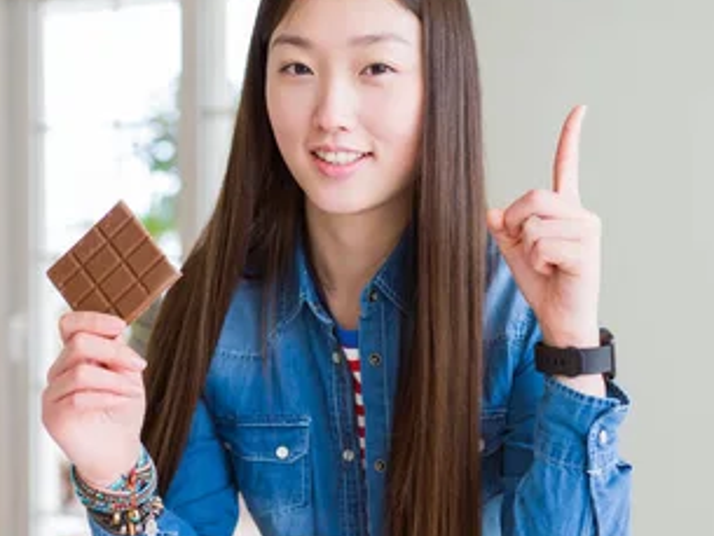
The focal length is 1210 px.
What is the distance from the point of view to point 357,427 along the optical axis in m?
1.35

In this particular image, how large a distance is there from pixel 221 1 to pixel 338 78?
6.88 feet

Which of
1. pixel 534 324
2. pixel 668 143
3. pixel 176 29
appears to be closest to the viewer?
pixel 534 324

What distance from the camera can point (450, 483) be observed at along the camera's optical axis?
46.5 inches

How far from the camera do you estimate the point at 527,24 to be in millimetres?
2257

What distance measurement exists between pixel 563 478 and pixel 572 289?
18 centimetres

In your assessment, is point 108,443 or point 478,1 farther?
point 478,1

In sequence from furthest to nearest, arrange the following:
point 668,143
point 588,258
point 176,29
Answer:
point 176,29 > point 668,143 > point 588,258

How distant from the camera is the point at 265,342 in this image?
4.49 feet

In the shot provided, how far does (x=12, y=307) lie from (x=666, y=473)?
2.16 m

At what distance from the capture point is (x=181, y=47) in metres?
3.22

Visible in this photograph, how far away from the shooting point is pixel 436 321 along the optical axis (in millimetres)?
1219

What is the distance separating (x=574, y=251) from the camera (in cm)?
108

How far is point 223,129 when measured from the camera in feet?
10.5

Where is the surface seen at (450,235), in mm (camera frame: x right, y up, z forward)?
(95, 33, 1241)

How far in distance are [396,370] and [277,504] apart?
207 millimetres

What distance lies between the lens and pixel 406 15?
1.22 meters

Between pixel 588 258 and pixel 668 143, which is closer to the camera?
pixel 588 258

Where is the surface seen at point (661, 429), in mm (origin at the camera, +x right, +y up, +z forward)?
(539, -286, 2134)

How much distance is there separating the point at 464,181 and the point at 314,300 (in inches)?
9.0

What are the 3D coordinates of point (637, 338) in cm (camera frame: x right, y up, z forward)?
(50, -13, 215)

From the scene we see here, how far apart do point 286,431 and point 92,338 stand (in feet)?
1.09

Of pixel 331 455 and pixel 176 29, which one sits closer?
pixel 331 455
